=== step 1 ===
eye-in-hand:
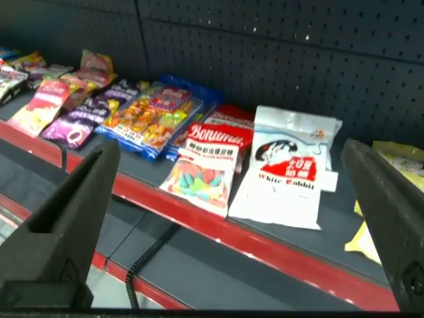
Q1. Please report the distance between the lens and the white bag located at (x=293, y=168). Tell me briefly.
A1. Maybe 0.484 m.

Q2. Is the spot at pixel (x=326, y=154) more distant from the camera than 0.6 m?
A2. No

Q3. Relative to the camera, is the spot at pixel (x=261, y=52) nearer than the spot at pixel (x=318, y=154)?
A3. No

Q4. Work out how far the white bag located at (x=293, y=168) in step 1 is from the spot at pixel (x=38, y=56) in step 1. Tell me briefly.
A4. approx 0.862 m

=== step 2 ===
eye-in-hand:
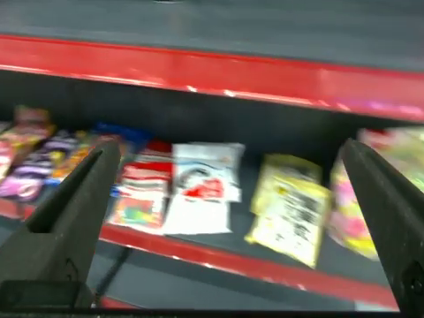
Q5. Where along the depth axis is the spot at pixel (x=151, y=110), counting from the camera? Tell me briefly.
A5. Roughly 0.778 m.

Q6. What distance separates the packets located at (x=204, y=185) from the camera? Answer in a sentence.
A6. Its depth is about 0.659 m.

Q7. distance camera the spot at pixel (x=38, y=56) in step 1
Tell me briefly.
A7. About 0.899 m from the camera.

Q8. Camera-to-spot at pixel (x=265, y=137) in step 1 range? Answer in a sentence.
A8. The spot at pixel (x=265, y=137) in step 1 sits about 0.525 m away.

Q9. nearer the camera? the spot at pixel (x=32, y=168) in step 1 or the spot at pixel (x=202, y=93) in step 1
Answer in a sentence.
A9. The nearer one is the spot at pixel (x=202, y=93) in step 1.

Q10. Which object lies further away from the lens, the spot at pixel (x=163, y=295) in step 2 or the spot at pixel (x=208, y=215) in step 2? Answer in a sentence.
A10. I think the spot at pixel (x=163, y=295) in step 2.

